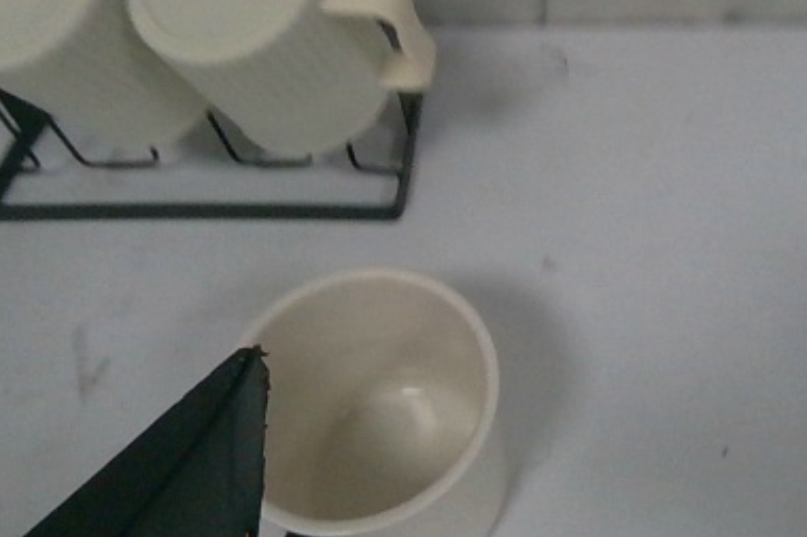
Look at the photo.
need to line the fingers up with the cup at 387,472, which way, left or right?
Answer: Left
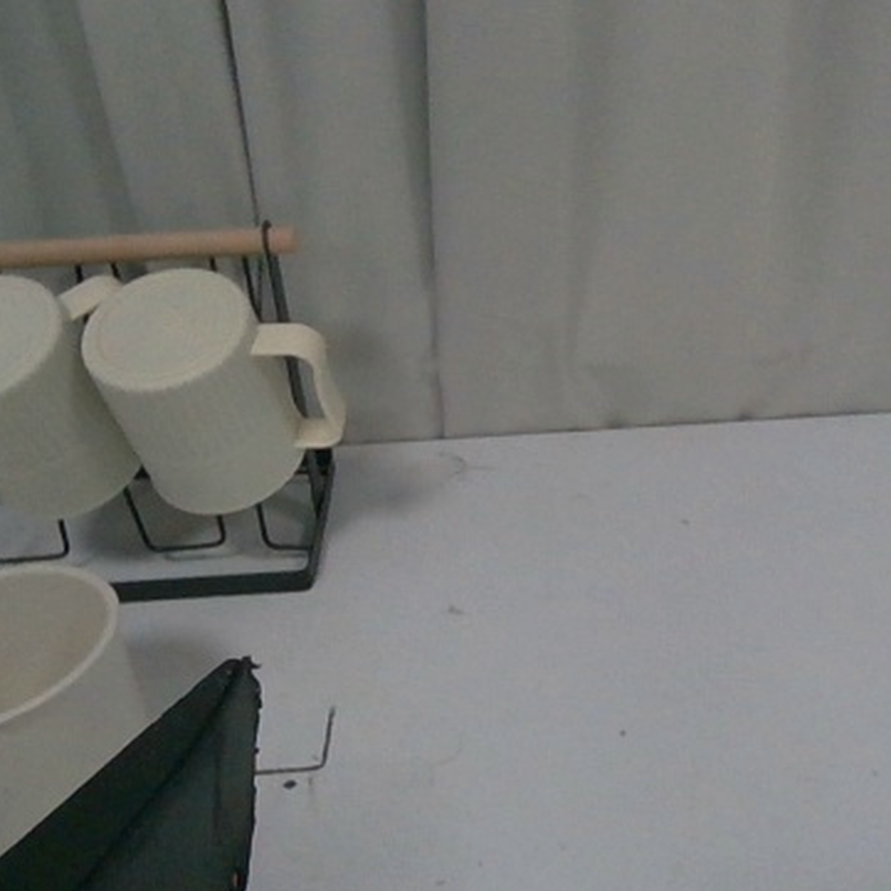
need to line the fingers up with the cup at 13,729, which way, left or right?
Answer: Left
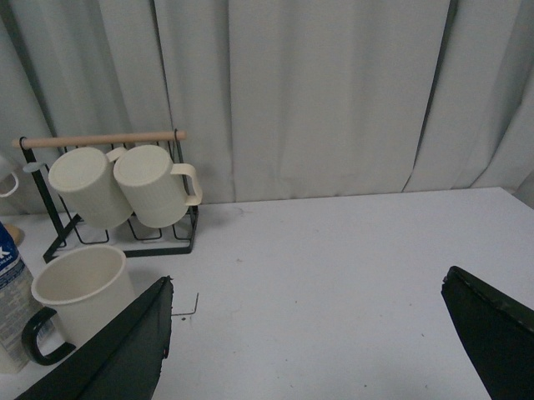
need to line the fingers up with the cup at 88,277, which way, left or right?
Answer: Left
